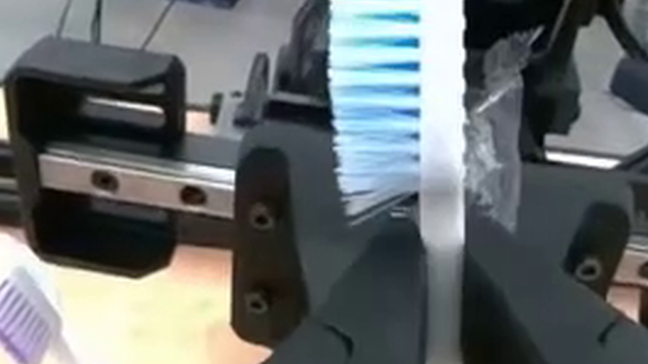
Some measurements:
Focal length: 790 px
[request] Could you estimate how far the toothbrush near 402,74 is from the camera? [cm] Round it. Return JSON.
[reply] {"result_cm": 10}
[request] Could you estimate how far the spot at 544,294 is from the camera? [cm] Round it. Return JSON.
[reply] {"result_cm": 8}
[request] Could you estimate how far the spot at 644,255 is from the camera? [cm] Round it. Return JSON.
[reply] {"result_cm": 17}
